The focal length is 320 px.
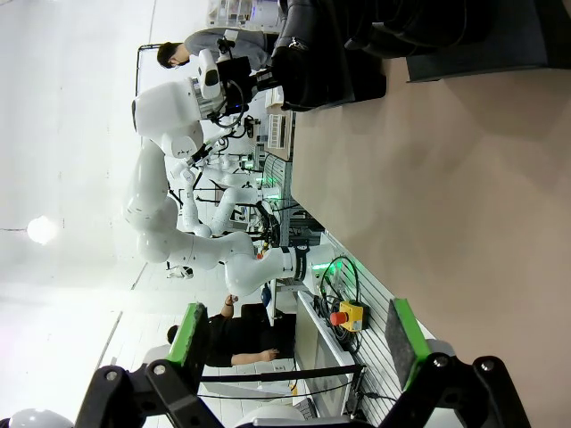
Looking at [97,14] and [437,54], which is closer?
[437,54]

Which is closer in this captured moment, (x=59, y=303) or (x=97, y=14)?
(x=59, y=303)

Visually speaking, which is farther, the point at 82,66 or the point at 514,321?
the point at 82,66

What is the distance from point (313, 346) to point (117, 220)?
13.439 ft

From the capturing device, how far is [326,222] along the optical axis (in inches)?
34.43

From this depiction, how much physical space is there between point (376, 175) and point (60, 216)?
4.974 meters

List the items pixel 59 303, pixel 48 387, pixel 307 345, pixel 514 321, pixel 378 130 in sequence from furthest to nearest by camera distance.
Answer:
pixel 59 303
pixel 48 387
pixel 307 345
pixel 378 130
pixel 514 321

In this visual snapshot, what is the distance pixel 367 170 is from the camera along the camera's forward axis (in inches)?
24.71

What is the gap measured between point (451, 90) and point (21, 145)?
17.992 feet

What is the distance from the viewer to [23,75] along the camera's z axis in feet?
11.241

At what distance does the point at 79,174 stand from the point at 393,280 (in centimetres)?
482.3

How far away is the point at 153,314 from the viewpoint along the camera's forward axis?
11.465ft

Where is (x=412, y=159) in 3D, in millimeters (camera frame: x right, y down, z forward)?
(197, -95, 472)

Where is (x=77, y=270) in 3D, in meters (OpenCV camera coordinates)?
(-3.160, 0.765, 4.133)

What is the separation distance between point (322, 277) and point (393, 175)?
657 millimetres

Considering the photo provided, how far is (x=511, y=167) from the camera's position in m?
0.280

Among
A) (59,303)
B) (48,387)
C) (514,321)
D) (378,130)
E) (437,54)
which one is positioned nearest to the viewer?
(514,321)

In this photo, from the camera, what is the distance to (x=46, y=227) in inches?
154.24

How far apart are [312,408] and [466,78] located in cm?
126.6

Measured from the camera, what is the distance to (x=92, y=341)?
9.319ft

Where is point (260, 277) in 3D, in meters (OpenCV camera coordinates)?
(-0.087, 0.197, 1.090)

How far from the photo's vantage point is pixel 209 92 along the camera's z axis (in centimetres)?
52.8

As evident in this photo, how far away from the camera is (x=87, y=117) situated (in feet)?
12.842
